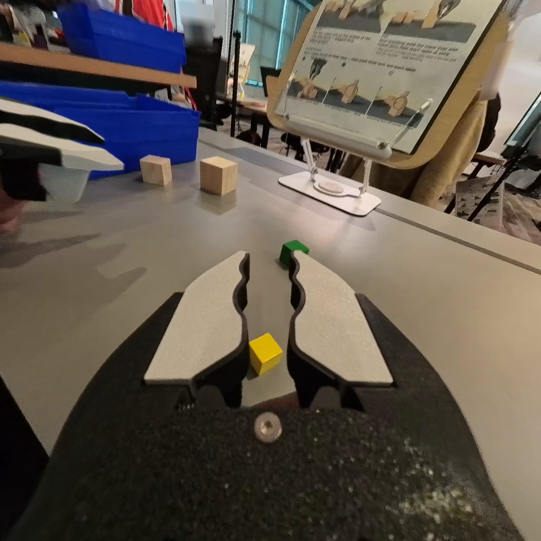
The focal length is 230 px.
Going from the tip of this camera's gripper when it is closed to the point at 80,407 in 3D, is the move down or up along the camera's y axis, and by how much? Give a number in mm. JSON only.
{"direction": "down", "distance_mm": 43}

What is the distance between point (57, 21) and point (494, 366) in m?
1.451

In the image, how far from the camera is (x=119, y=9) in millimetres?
695

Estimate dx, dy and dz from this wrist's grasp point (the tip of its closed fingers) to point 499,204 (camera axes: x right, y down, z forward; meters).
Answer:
(1.812, -0.512, 1.650)

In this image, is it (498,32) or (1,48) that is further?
(1,48)

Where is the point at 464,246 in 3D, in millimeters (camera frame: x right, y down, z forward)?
(383, -48, 448)

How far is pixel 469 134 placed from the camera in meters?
1.186

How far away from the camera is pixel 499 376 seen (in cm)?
21.9

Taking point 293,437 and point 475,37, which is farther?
point 475,37

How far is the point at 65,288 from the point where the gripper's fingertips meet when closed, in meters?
0.206

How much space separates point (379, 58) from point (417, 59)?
0.058 metres

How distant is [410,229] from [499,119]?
5.880 metres

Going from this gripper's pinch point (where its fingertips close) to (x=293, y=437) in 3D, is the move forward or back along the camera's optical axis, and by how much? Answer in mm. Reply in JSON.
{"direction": "back", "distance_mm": 95}

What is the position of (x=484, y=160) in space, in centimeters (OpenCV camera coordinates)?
(159.3, -82.1, 168.9)

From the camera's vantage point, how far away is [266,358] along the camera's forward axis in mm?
171

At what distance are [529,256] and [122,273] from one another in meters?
0.709

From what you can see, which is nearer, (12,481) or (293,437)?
(293,437)

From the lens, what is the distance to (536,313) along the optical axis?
0.310 meters

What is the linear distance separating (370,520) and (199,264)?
0.259 meters

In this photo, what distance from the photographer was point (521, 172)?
14.546ft

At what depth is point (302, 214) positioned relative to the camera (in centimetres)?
43.3

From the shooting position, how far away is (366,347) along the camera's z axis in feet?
0.235

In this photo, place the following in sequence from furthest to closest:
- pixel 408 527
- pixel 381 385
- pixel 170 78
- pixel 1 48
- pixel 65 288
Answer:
1. pixel 170 78
2. pixel 1 48
3. pixel 65 288
4. pixel 381 385
5. pixel 408 527

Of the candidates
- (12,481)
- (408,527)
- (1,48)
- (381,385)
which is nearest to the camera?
(408,527)

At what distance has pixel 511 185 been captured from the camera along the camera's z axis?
15.517 ft

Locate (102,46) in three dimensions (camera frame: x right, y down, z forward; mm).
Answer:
(-461, -616, 623)

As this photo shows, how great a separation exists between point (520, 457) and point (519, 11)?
251.51 inches
